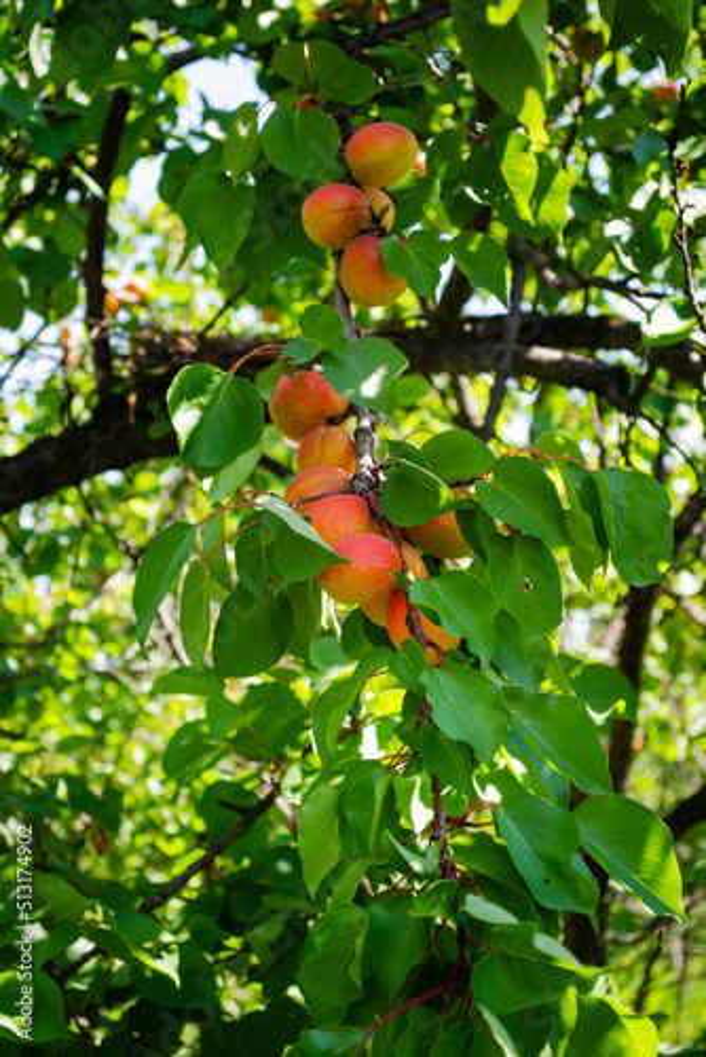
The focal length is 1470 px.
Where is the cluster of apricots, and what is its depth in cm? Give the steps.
Location: (354, 514)
Opposite edges: (282, 377), (438, 662)
Apparent size = √((438 - 282)² + (662 - 377)²) = 325 px
True size ≈ 16.5 cm
Distance = focal length × true size / apparent size = 1470 × 16.5 / 325 = 74.6 cm
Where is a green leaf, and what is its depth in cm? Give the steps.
Location: (161, 571)
Opposite edges: (138, 641), (182, 523)
Apparent size = √((182 - 138)² + (641 - 523)²) = 126 px
True size ≈ 6.3 cm
Distance = focal length × true size / apparent size = 1470 × 6.3 / 126 = 73.5 cm
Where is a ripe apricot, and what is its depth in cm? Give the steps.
Location: (341, 214)
Opposite edges: (303, 225), (389, 199)
Apparent size = √((389 - 303)² + (225 - 199)²) = 90 px
True size ≈ 5.4 cm
Distance = focal length × true size / apparent size = 1470 × 5.4 / 90 = 88.2 cm
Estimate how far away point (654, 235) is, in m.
1.07
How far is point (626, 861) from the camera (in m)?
0.68
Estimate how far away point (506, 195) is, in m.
0.93
